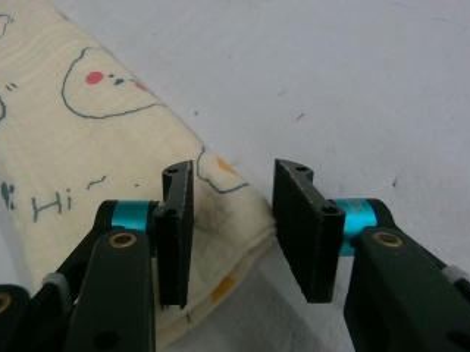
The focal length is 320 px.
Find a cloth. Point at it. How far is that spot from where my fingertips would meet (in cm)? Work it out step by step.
Where the fingertips would meet: pixel (226, 194), depth ≈ 11.2 cm
Cloth: pixel (82, 137), depth ≈ 12.6 cm
Forward = object depth - fingertip depth = 12.6 - 11.2 = 1.4 cm
Right of the fingertips ≈ -5.6 cm
Down from the fingertips ≈ -2.2 cm
Total distance = √(forward² + right² + down²) = √(1.4² + (-5.6)² + (-2.2)²) = 6.2 cm
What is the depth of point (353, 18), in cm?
14.6
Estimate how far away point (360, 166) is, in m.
0.113
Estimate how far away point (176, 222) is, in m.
0.068
